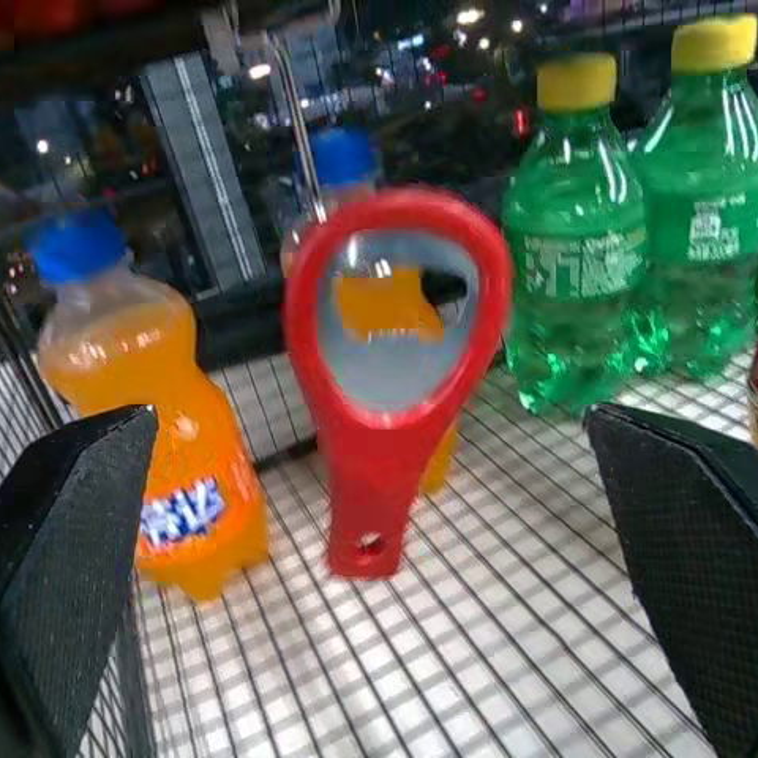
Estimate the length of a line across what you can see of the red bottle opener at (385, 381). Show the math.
Physical size: about 3.8 cm
Endpoints: (287, 349), (460, 406)
Apparent size = sqrt((460 - 287)^2 + (406 - 349)^2) = 182 px
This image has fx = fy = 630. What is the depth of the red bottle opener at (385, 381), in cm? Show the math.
Distance = focal length * physical size / apparent size = 630 * 3.8 / 182 = 13.2 cm
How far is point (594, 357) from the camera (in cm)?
30.1
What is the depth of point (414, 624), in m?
0.230
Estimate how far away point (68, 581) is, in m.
0.068
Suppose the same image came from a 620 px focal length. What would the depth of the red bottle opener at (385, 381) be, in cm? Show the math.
Distance = focal length * physical size / apparent size = 620 * 3.8 / 182 = 12.9 cm
